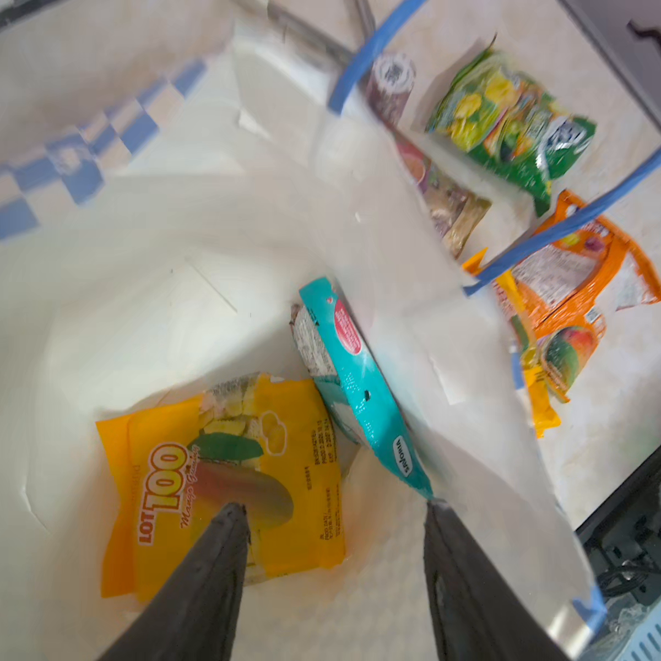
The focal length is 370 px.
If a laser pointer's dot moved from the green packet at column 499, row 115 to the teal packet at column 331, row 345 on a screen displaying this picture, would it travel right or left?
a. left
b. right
a

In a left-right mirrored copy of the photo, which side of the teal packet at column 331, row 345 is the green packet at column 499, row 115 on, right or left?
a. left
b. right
a

